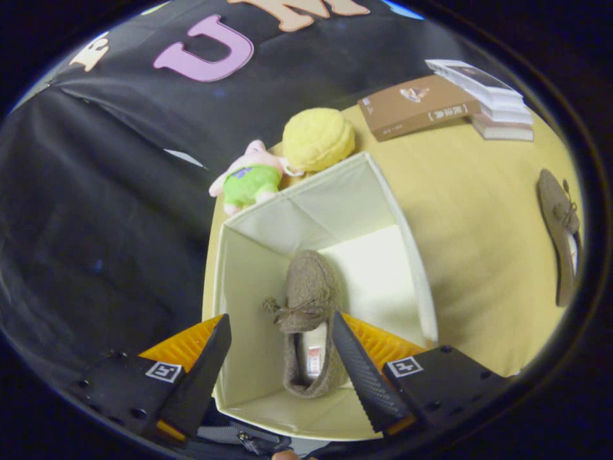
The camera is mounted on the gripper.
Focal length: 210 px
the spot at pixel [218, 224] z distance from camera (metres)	0.616
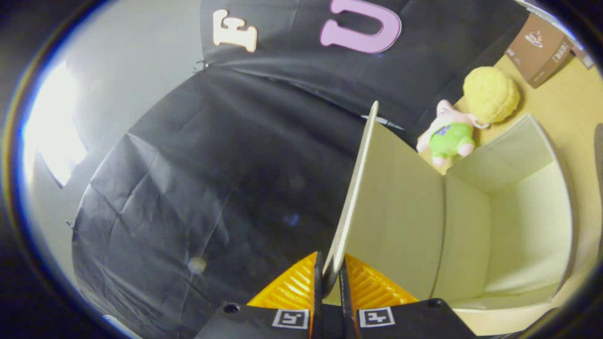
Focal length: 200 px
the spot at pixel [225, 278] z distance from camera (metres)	0.536
